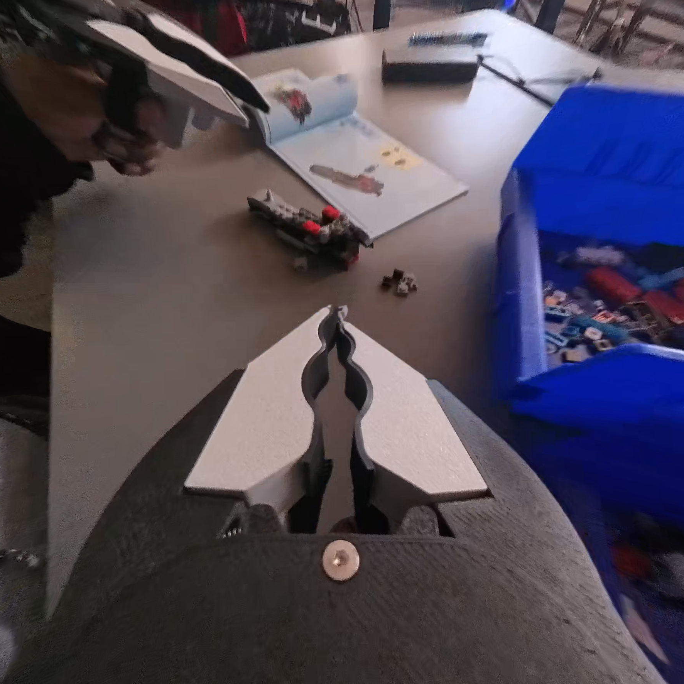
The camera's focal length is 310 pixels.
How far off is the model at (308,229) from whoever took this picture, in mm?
247 millimetres
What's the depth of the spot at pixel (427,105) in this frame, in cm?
41.1 centimetres
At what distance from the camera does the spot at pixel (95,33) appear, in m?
0.196 metres
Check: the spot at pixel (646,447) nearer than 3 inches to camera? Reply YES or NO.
NO
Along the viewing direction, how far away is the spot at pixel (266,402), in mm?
85 millimetres
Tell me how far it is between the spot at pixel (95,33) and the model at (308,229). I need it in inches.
6.7 inches
